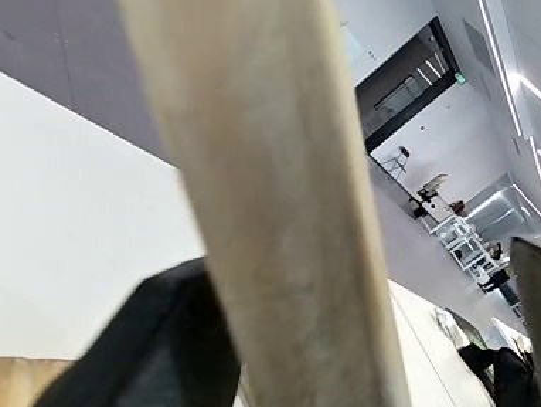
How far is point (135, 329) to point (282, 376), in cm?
2.3cm
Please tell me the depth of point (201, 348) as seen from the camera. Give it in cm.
6.9cm
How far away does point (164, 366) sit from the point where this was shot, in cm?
6.2cm
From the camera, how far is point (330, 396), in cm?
6.9cm
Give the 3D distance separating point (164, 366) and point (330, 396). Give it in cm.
2.7cm
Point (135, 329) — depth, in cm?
6.4cm
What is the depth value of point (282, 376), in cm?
6.9cm
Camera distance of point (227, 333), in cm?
7.3cm
